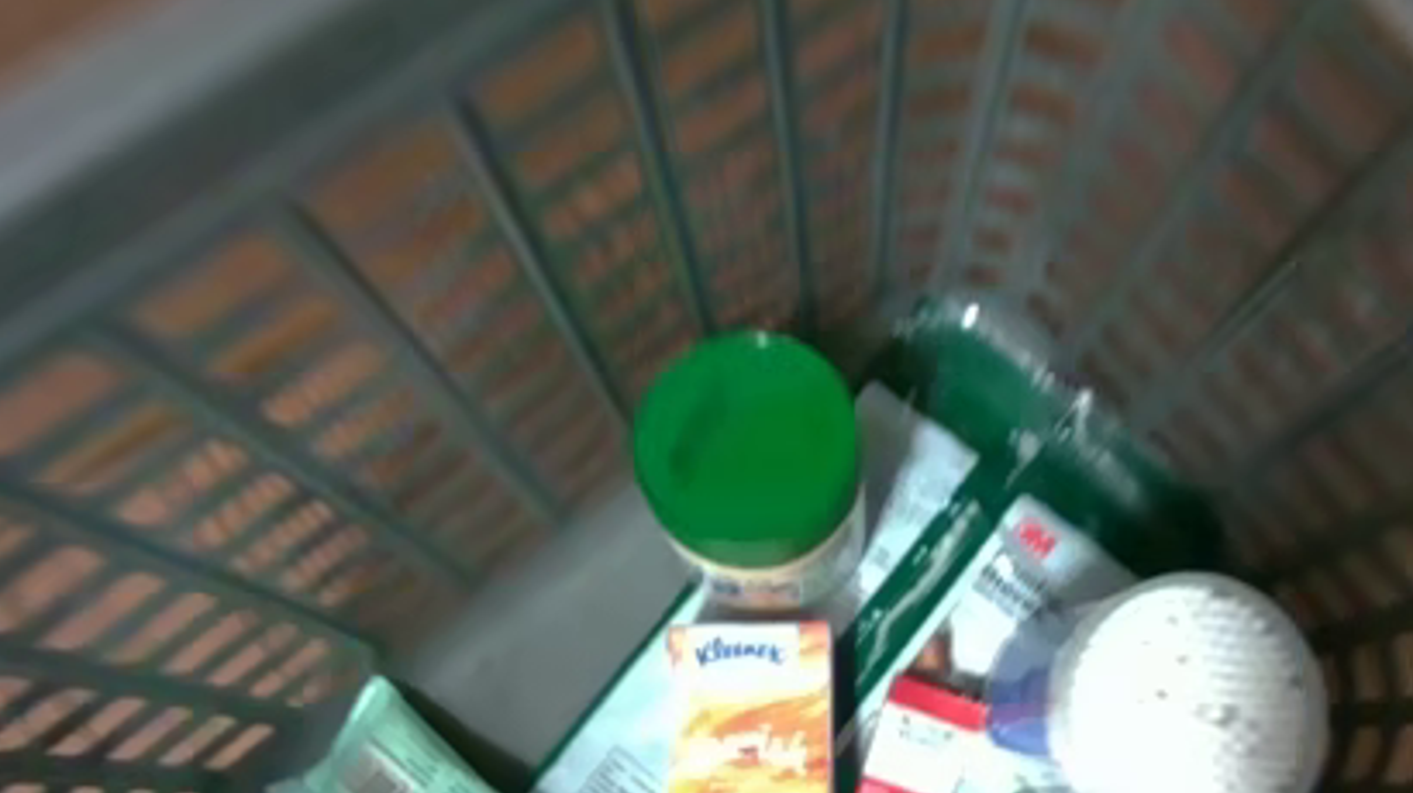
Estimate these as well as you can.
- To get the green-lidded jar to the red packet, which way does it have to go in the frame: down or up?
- Down
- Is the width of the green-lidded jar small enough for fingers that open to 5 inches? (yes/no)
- Yes
